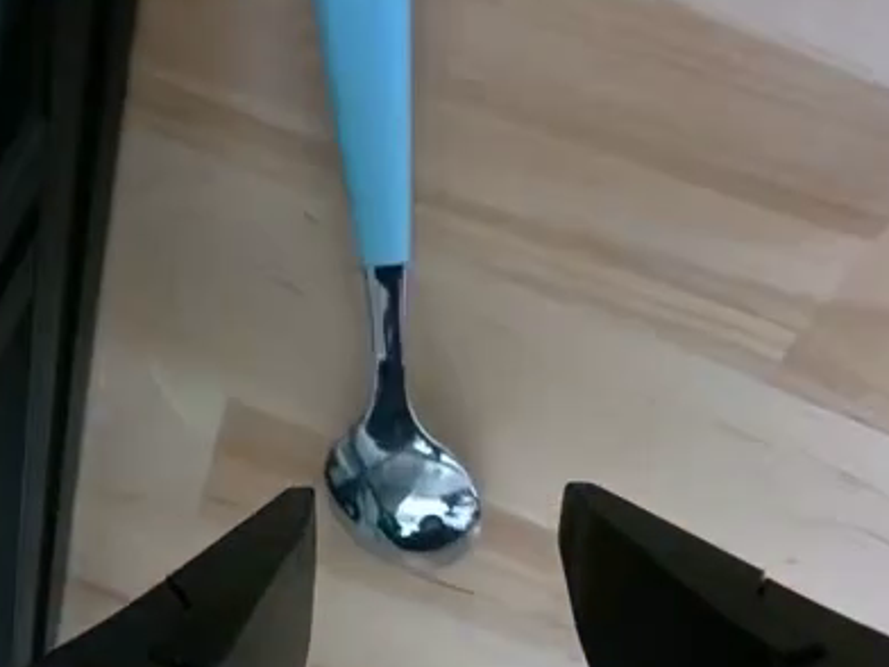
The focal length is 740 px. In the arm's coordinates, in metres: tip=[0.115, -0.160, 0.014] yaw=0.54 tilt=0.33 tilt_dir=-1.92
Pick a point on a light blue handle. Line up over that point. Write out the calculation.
Light blue handle: at (377, 189)
Spot straight below the gripper: (466, 418)
Gap right in the image ≈ -0.015 m
Gap up in the image ≈ 0.041 m
Image right, in the arm's axes = (cos(yaw), sin(yaw)) = (cos(0.54), sin(0.54)) = (0.858, 0.514)
Image up, in the arm's axes = (-sin(yaw), cos(yaw)) = (-0.514, 0.858)
Move = gap right · image right + gap up · image up = -0.015 · (0.858, 0.514) + 0.041 · (-0.514, 0.858) = (-0.034, 0.027) m
Target = tip + move = (0.115, -0.160) + (-0.034, 0.027) = (0.081, -0.133) m
Distance to move = √((-0.034)² + 0.027²) = 0.043 m
Lined up to begin with (within 0.02 m)? 0.043 ≥ 0.02, so no
